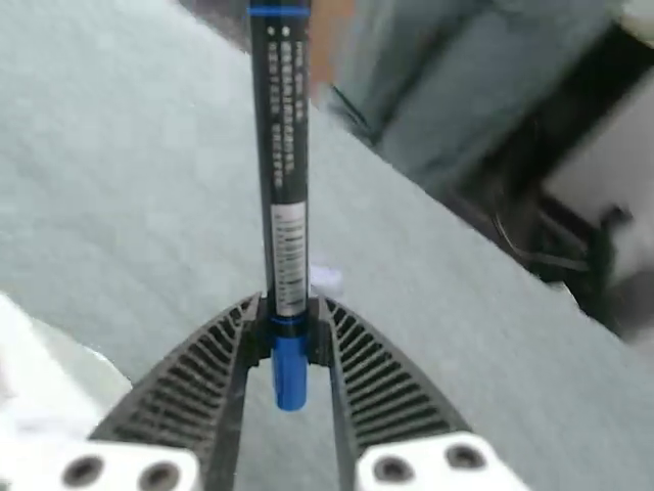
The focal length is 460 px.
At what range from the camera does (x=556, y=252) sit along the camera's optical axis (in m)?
1.524

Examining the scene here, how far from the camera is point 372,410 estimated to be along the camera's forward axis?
93mm

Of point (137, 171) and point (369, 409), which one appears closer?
point (369, 409)

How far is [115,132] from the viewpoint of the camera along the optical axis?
0.447 metres

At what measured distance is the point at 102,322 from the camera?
343 mm

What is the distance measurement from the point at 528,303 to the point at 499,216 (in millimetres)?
1172

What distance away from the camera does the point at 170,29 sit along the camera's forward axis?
1.825 feet

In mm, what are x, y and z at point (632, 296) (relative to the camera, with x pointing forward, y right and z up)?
(1225, 819, -147)

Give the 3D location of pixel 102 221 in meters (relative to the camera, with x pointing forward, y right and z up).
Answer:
(0.390, -0.182, 0.016)

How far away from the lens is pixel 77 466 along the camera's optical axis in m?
0.074

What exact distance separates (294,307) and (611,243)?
150.3cm

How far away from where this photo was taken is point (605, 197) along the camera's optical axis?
1501 mm

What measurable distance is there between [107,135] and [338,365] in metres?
0.413

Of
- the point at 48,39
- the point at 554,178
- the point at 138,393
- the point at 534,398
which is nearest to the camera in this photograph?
the point at 138,393

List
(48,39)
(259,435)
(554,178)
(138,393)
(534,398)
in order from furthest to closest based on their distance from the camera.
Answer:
1. (554,178)
2. (48,39)
3. (534,398)
4. (259,435)
5. (138,393)

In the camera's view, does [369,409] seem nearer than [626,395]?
Yes

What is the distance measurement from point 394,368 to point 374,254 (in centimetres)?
34.5

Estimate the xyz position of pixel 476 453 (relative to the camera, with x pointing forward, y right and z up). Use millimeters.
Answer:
(78, 26, -36)

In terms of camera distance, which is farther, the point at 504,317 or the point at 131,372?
the point at 504,317

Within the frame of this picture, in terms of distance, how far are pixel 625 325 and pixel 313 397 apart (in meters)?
1.104

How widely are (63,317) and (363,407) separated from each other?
31.2cm

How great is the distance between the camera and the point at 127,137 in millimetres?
447

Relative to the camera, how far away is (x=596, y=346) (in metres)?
0.454
